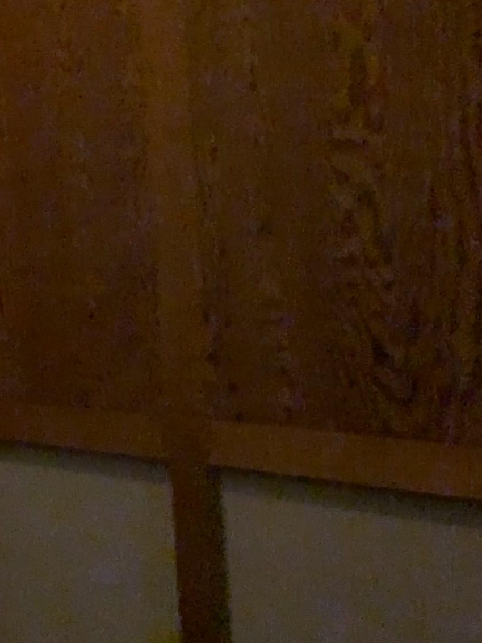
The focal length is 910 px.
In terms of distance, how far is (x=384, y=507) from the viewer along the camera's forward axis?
1880 mm

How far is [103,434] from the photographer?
2.18 m

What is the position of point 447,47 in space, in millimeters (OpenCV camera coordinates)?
(376, -496, 1628)

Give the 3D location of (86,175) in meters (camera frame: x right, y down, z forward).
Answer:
(-0.36, -0.34, 2.08)

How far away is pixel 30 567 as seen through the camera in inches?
94.5

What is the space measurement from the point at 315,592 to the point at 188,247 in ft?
2.53

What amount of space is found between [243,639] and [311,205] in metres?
0.98

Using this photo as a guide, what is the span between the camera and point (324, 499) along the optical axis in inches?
76.6

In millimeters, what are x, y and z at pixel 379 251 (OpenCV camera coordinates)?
(267, -134, 1762)

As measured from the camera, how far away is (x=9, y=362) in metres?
2.30

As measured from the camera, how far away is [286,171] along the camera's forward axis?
1.83 metres

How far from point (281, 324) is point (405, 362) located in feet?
0.88

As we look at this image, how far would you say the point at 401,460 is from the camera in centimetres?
181

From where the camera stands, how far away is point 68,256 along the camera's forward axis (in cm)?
214

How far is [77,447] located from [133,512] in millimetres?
202

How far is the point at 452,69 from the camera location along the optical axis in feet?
5.36
